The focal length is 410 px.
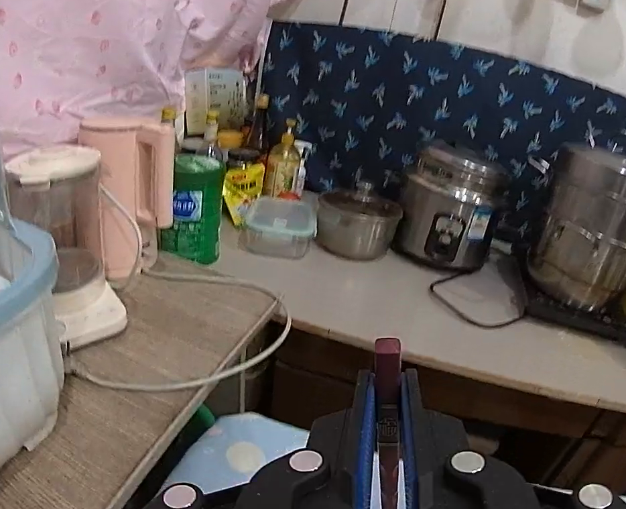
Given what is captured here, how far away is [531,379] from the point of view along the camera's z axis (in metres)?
0.577

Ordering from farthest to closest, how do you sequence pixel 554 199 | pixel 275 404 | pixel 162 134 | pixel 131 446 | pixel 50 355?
pixel 275 404 → pixel 554 199 → pixel 162 134 → pixel 131 446 → pixel 50 355

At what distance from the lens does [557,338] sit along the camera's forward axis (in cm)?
69.3

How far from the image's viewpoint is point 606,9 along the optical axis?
819 mm

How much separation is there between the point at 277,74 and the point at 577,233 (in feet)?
3.003

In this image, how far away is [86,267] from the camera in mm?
522

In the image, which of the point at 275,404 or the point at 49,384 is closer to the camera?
the point at 49,384

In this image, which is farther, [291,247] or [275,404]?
[275,404]

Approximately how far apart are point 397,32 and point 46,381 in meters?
1.066

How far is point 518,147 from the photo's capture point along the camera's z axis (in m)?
0.968

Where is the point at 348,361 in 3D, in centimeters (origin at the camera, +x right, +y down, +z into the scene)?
(6.6, 21.1, 79.2)

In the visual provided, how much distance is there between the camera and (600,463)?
698 millimetres

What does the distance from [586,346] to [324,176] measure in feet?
2.836

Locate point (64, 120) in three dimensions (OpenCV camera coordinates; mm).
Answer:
(-419, -219, 567)

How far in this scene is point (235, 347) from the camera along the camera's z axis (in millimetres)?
528

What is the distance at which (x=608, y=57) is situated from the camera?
872 mm

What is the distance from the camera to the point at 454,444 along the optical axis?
0.082 metres

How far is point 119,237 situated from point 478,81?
904 millimetres

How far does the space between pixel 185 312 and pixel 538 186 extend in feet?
3.063

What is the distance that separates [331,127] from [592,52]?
81.6 centimetres

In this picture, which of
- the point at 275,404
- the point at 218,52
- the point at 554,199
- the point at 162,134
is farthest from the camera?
the point at 218,52

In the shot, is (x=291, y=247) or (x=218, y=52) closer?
(x=291, y=247)

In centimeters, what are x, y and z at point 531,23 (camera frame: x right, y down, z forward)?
(59.0, -68.0, 92.4)
